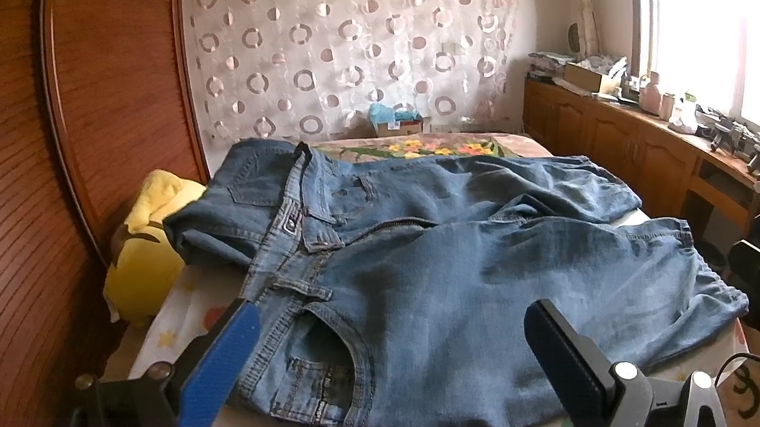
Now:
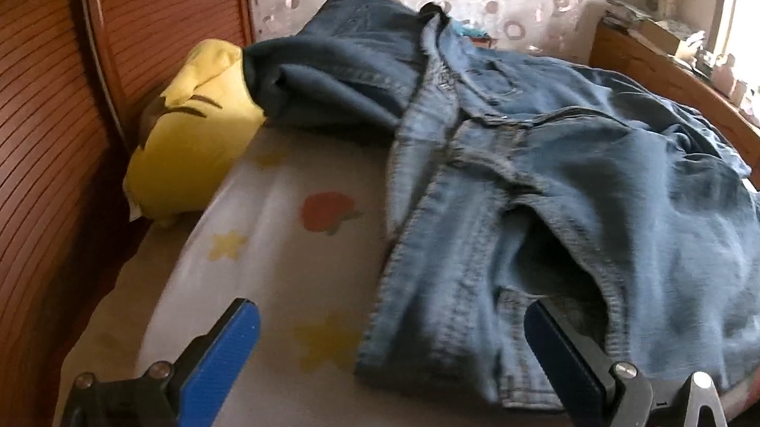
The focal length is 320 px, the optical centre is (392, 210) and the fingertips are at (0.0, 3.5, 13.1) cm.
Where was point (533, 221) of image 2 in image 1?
[317, 318]
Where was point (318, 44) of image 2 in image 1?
[204, 213]
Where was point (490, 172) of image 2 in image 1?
[293, 291]
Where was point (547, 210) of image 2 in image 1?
[321, 311]
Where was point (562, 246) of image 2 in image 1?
[334, 332]
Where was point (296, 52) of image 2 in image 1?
[191, 220]
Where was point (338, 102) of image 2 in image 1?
[217, 253]
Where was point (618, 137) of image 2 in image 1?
[410, 241]
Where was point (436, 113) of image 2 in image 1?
[278, 249]
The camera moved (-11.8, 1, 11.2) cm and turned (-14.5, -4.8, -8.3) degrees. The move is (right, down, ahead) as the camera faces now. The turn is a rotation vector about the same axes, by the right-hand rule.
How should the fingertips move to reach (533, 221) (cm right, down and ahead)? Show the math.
In image 1: (317, 318)
Lens distortion: too large to triangulate
Depth by eye ≈ 15.0 cm
Right of the camera ≈ 7.1 cm
Down from the camera ≈ 0.5 cm
Offset = (right, down, depth) − fingertips = (7.1, 0.5, 15.0) − (0.0, 3.5, 13.1) = (7.1, -3.0, 1.9) cm
Between the fingers? no
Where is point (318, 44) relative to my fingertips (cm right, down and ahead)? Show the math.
In image 1: (204, 213)
Lens distortion: too large to triangulate
Depth by eye ≈ 18.7 cm
Right of the camera ≈ -4.9 cm
Down from the camera ≈ -11.0 cm
Offset = (right, down, depth) − fingertips = (-4.9, -11.0, 18.7) − (0.0, 3.5, 13.1) = (-4.9, -14.5, 5.6) cm
Between the fingers? no
